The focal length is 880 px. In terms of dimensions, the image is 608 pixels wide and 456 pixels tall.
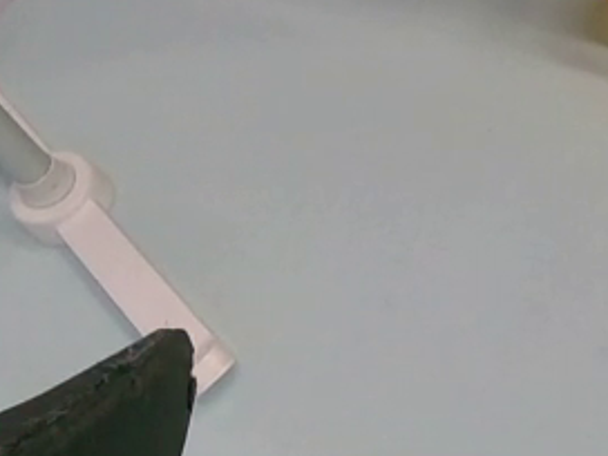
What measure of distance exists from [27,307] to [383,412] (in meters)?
0.241

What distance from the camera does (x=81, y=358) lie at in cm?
53.7

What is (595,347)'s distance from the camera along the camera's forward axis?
17.15 inches

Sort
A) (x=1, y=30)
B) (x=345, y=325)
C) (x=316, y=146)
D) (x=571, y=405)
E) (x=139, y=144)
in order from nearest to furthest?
(x=571, y=405)
(x=345, y=325)
(x=316, y=146)
(x=139, y=144)
(x=1, y=30)

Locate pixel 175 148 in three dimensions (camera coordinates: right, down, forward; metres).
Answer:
(-0.082, -0.052, 0.598)

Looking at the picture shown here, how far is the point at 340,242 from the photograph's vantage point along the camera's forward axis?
0.519 m

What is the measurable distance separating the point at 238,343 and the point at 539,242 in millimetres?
180

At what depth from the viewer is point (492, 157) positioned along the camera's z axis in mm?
514

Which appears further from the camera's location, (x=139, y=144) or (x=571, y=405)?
(x=139, y=144)

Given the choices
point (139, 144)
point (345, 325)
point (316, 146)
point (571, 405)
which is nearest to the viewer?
point (571, 405)

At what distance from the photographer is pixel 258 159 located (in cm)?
57.2

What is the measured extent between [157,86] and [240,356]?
0.223 m

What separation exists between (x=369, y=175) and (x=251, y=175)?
7.8 cm

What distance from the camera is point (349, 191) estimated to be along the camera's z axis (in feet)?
1.760

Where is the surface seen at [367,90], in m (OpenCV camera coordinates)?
(0.043, -0.089, 0.571)

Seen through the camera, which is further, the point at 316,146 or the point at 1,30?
the point at 1,30

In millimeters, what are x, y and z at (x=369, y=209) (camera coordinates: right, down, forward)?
(41, -11, 525)

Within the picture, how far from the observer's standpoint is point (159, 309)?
20.28 inches

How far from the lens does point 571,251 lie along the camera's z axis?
1.531 feet

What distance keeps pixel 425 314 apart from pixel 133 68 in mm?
299

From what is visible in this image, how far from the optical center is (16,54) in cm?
69.3

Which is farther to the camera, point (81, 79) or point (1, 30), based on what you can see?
point (1, 30)

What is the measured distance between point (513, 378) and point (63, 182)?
0.998 feet
